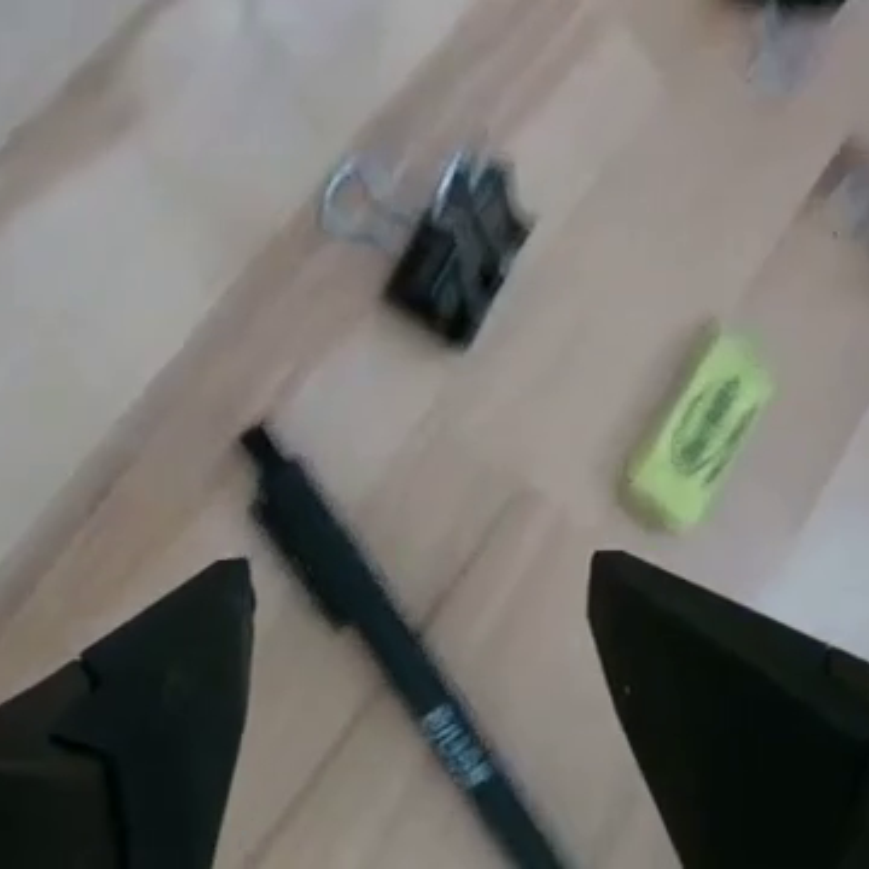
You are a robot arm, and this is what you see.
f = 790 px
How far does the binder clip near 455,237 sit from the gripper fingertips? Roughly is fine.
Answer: Around 9 cm to the binder clip near 455,237.
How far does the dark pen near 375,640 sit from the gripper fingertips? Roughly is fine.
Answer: Around 5 cm to the dark pen near 375,640.
